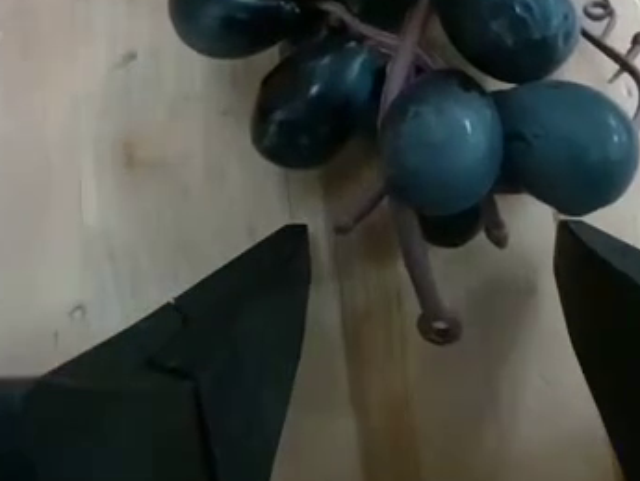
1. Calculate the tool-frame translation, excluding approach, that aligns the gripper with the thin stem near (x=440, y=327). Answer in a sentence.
Lining up the fingers on the thin stem near (x=440, y=327) means moving them 0.1 cm left and 1.2 cm down.
